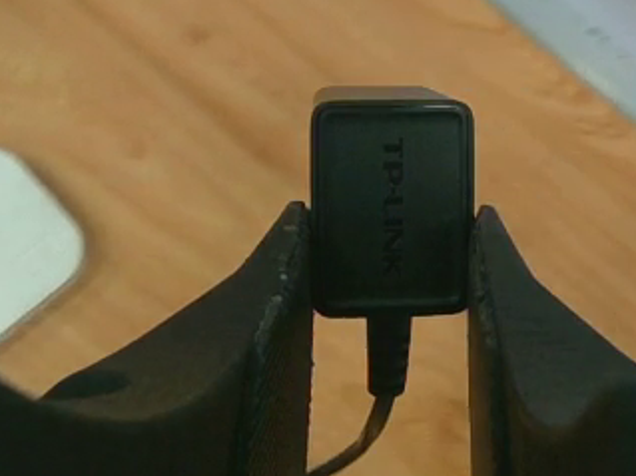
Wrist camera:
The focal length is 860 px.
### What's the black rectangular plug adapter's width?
2.5 cm

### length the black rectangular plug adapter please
3.6 cm

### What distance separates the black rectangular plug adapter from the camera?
13.3 cm

